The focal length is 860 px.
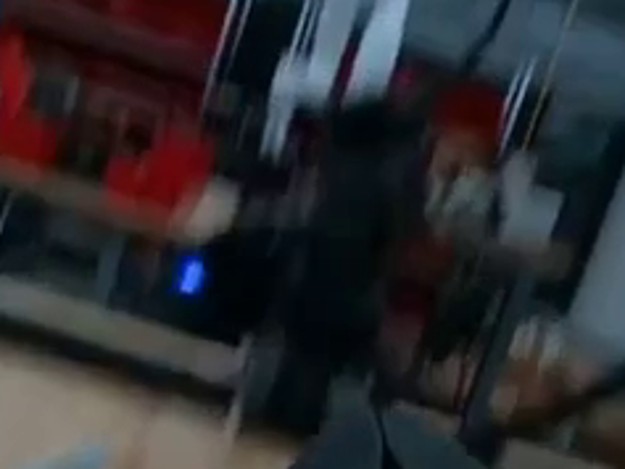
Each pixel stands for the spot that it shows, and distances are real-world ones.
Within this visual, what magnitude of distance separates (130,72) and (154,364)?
441.8 centimetres

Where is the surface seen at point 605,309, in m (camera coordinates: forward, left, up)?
(5.135, -1.761, -0.458)

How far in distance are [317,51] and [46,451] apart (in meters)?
1.995

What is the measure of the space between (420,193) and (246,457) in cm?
26.0

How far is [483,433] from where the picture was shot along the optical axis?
79.9cm

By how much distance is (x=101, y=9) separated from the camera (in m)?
5.004

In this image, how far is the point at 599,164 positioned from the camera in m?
5.096

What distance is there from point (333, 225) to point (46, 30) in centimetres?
480.8

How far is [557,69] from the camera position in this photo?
5.018 meters

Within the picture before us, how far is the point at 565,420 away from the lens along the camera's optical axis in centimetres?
77.2

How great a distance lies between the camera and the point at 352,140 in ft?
2.082

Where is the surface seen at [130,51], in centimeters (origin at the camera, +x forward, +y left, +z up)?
(499.8, 104.8, 104.4)

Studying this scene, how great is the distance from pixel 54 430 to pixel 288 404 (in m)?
0.213

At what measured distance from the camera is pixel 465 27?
4.965 m

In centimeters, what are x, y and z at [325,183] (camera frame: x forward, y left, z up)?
(61.0, -0.9, 3.5)

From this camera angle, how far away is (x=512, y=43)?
16.470ft

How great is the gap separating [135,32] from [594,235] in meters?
2.947

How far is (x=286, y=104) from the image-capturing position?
2541 mm
